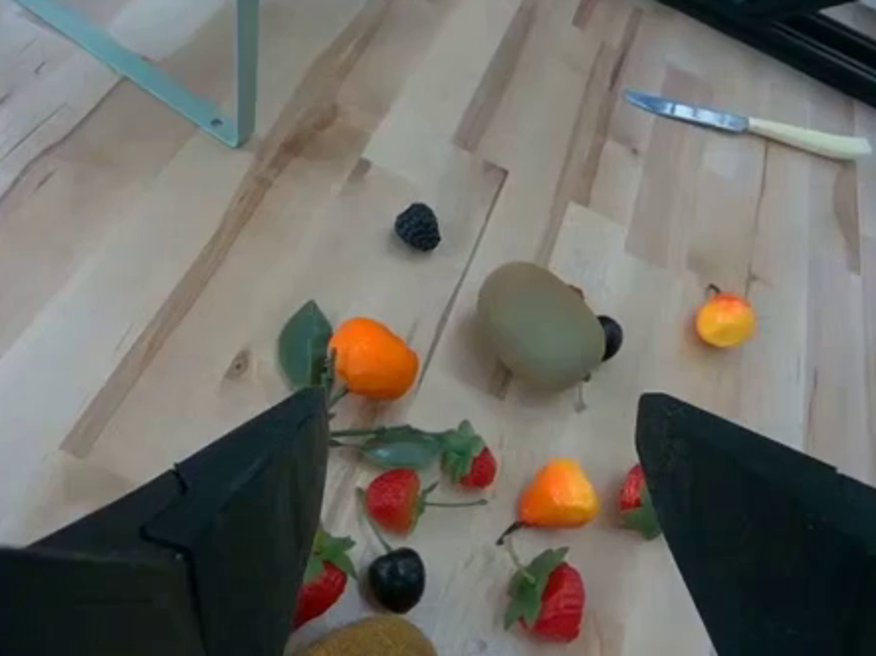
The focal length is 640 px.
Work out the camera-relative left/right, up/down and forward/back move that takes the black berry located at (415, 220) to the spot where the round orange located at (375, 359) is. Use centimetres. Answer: 1.6 centimetres left, 7.1 centimetres down and 7.0 centimetres back.
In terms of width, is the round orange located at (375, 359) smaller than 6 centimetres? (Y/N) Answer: Y.
